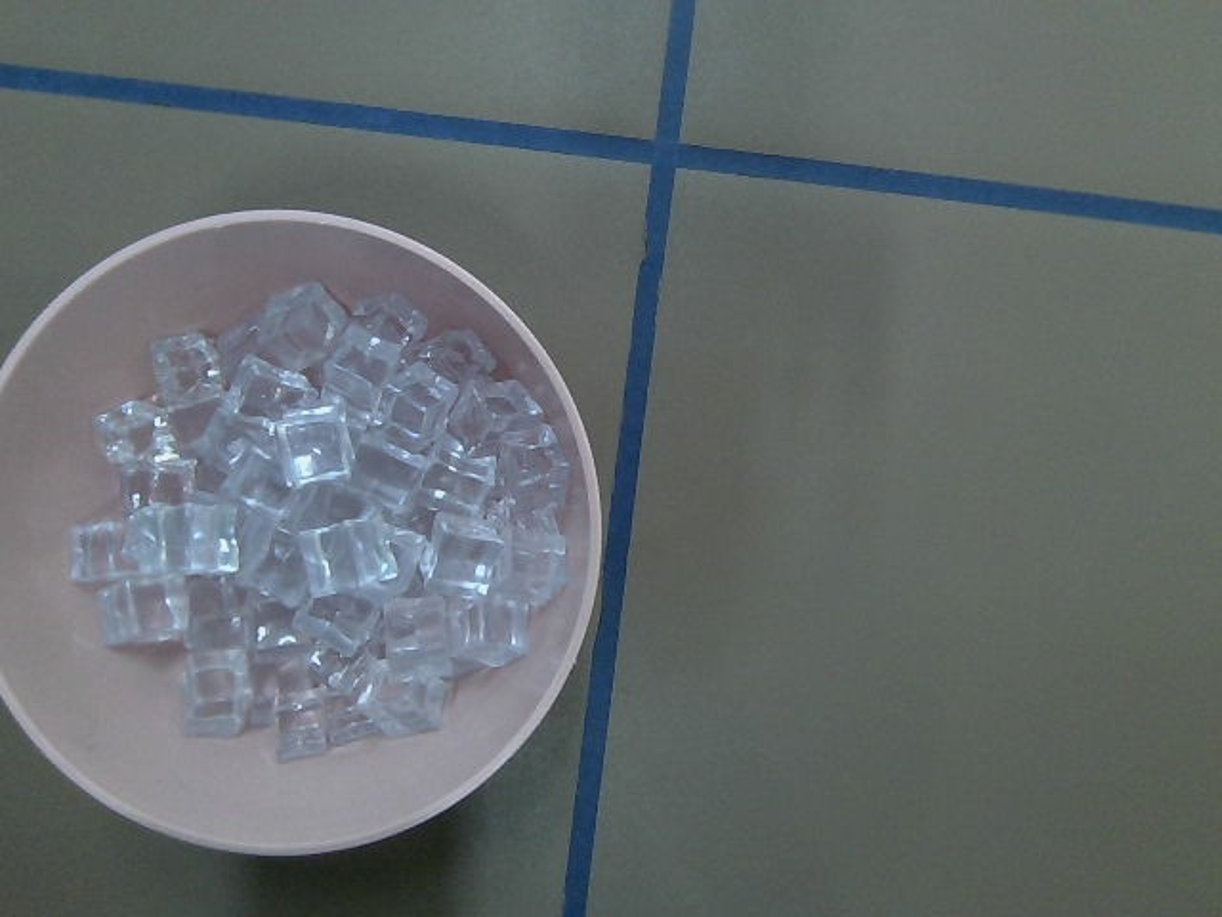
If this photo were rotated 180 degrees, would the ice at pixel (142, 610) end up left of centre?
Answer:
no
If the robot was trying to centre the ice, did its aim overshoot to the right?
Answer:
yes
